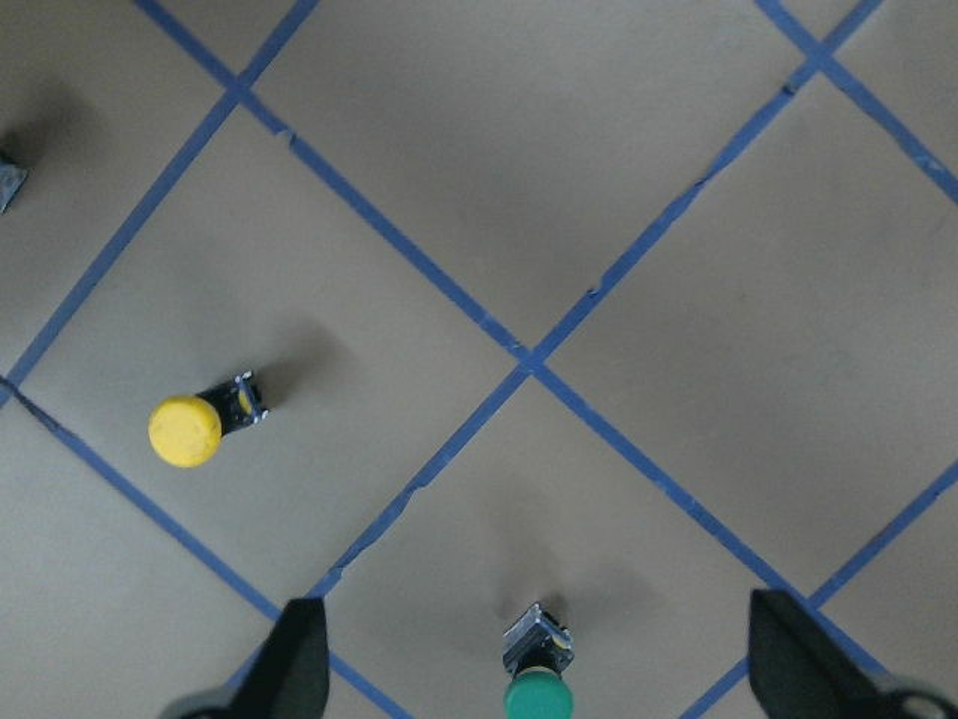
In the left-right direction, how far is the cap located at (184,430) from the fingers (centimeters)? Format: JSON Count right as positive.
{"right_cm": -16.9}
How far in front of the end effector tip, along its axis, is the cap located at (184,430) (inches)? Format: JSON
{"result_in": 8.2}
